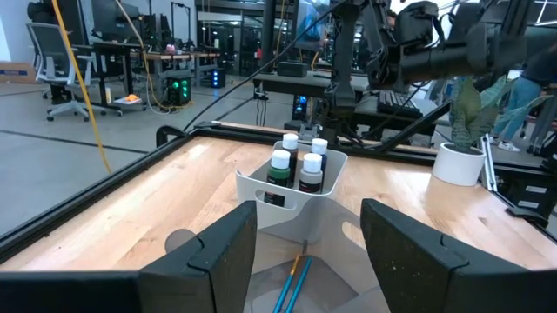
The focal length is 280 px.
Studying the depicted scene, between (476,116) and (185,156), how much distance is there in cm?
63.9

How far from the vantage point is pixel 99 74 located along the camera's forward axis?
3549 millimetres

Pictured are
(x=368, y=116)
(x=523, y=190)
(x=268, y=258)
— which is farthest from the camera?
(x=368, y=116)

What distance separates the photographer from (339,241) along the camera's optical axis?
1.103 feet

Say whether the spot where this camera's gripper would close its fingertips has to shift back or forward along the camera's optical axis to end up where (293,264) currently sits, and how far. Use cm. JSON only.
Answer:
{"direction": "forward", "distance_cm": 23.7}

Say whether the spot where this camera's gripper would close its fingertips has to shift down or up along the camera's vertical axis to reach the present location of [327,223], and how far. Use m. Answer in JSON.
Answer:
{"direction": "down", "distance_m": 0.059}

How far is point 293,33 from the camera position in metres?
1.05

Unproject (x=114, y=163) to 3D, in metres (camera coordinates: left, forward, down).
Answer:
(1.447, 2.434, 0.031)

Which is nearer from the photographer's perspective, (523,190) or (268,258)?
(268,258)

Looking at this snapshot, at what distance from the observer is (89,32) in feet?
11.48

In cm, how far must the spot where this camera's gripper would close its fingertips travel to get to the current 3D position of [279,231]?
27.0

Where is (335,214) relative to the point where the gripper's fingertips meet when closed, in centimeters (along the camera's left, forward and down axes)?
(-5.5, 22.9, 4.7)

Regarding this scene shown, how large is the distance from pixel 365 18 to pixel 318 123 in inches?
11.07

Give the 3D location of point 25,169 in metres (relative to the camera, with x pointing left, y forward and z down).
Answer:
(1.982, 2.164, 0.082)

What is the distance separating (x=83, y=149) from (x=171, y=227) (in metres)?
2.81

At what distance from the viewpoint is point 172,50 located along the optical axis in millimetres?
4321

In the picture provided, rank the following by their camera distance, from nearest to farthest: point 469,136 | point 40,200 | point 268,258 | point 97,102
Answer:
point 268,258 < point 469,136 < point 40,200 < point 97,102

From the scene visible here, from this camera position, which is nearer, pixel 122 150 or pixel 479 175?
pixel 479 175

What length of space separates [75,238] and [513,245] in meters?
0.62

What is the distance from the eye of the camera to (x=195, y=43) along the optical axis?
4.73 meters

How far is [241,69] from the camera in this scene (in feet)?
16.44

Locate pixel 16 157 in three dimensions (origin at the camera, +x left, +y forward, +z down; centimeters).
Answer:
(221.8, 234.3, -1.4)

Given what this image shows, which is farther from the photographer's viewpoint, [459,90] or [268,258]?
[459,90]

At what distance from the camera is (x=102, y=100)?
3.64m

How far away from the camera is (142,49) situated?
12.104 feet

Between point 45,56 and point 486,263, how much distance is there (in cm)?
445.1

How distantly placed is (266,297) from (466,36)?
0.45 metres
